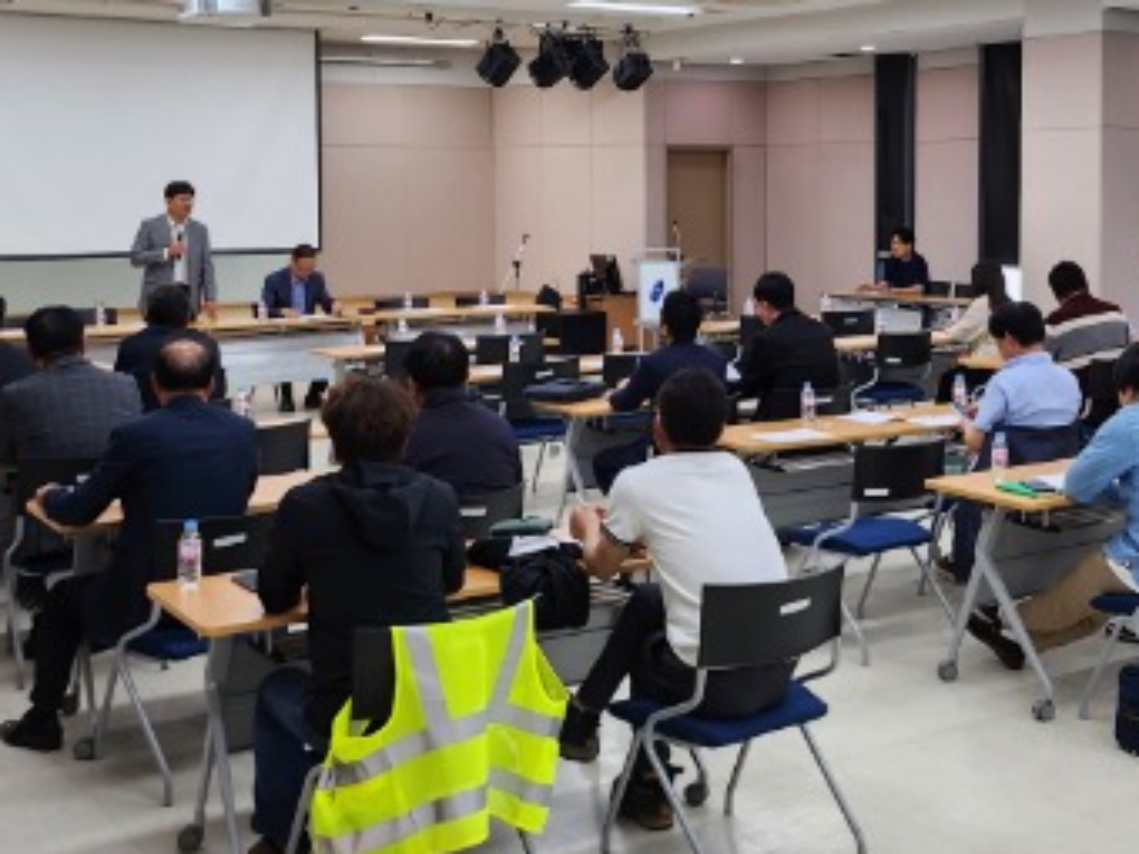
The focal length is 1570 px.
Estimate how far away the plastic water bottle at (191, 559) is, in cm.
461.3
